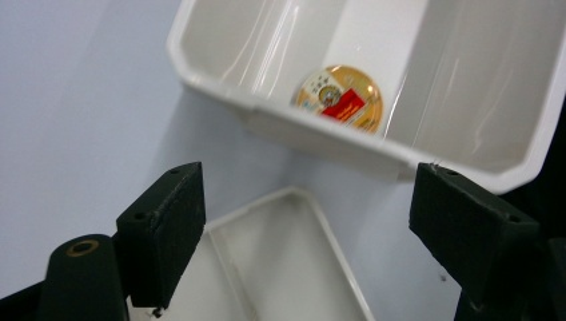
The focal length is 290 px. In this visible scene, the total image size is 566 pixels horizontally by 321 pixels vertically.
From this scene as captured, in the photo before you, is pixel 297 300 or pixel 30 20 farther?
pixel 30 20

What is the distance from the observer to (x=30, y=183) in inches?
10.50

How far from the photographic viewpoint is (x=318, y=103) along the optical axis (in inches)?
10.02

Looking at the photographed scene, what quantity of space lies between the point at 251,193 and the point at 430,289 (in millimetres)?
171

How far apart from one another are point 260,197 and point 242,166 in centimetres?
3.2

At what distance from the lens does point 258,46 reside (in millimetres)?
276

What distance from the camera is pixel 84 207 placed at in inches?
10.29

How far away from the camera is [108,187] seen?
0.862ft

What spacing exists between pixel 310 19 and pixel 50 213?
0.302m

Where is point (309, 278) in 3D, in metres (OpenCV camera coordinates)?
(0.022, 0.100, 0.245)

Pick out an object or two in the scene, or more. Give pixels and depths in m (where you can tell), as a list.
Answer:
- red label (343, 100): 0.254 m
- bin (321, 134)

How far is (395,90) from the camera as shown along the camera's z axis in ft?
0.869

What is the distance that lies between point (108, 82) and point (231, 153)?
140 millimetres

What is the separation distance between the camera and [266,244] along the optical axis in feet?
0.822

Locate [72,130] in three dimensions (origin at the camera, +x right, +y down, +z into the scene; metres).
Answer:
(-0.199, -0.029, 0.272)

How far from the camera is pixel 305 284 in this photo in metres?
0.245
